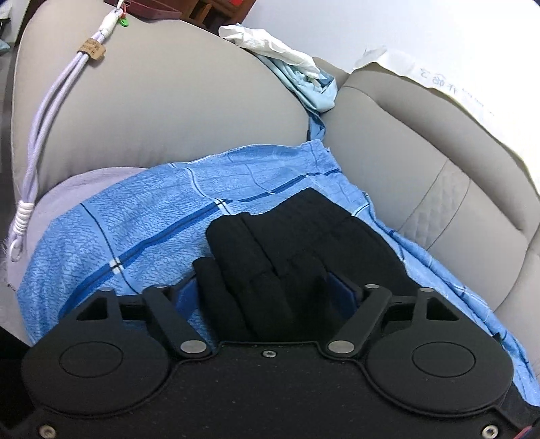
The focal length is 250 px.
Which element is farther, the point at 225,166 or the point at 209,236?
the point at 225,166

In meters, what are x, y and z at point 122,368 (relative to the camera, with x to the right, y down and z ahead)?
(-0.036, 0.038, 0.046)

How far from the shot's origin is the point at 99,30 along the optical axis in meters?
0.140

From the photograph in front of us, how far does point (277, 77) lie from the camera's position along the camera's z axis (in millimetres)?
467

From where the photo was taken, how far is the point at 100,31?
140 mm

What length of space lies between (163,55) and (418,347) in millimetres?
312

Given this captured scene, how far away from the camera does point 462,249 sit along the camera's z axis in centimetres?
43.0

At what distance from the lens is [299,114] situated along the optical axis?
485 millimetres

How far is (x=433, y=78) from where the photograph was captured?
47.8 cm

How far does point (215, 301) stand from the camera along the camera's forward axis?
0.426 ft

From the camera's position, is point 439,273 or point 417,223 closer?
point 439,273

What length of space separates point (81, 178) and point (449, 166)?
64.6cm

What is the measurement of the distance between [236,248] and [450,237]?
1.639 ft

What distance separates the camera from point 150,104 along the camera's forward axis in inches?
8.36

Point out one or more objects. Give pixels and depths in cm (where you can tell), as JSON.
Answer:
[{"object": "grey sofa armrest", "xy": [162, 101], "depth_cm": 22.5}, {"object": "lilac cord", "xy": [51, 101]}, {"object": "blue checked sheet", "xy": [142, 233], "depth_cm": 15.5}]

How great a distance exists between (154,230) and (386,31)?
1.033m

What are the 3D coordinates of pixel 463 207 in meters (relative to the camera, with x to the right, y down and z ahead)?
(0.427, -0.014, 0.437)

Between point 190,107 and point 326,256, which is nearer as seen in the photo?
point 326,256
